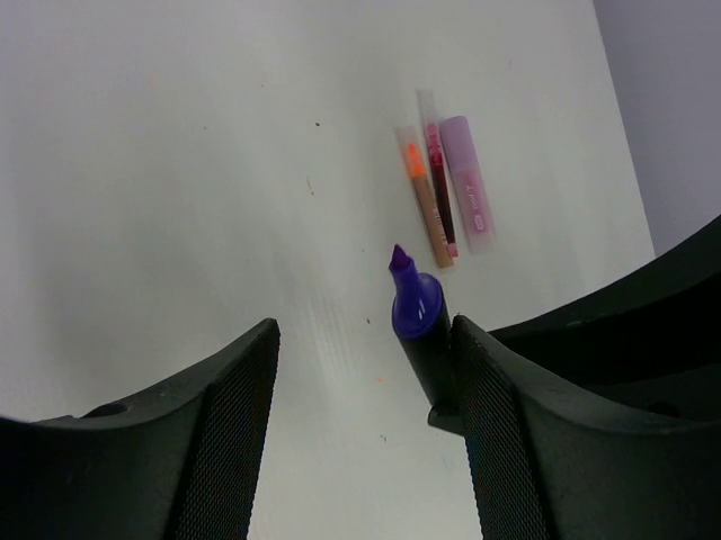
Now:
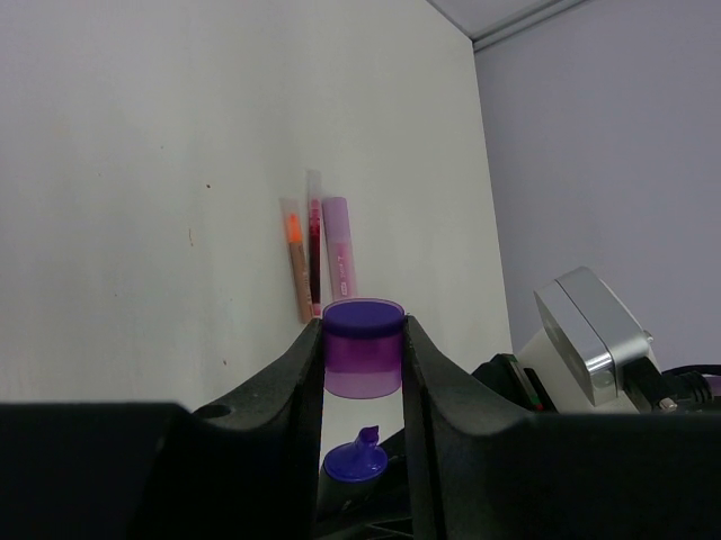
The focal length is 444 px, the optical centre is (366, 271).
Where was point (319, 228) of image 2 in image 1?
[441, 157]
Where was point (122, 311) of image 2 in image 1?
[255, 277]
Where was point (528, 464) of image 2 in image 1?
on the gripper
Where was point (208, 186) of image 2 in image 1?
[318, 124]
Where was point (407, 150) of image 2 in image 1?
[518, 51]
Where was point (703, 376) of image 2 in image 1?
moved
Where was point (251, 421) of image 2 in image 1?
on the gripper
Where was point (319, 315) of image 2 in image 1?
[457, 256]
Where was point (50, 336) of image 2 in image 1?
[190, 314]
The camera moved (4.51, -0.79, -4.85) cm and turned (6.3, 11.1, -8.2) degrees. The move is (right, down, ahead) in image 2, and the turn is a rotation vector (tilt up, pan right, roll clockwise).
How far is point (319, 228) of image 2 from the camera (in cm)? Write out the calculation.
Match in image 1: (441, 157)
Lens distortion: small
With the camera's turn undone = (441, 157) rotated by (-6.3, -11.1, 8.2) degrees = (365, 215)
Shift in x = 365 − 319 = 46 px
Pixels from centre = 365 − 366 = -1 px
Depth = (focal length × move right − pixels from centre × move ahead) / shift = (444 × 4.51 − (-1) × (-4.85)) / 46 = (2002.44 − 4.85) / 46 = 1997.59 / 46 = 43.4 cm
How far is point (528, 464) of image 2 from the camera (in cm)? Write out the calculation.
Match in image 1: it moves with the camera, so can't triangulate
Depth by eye ≈ 3.5 cm
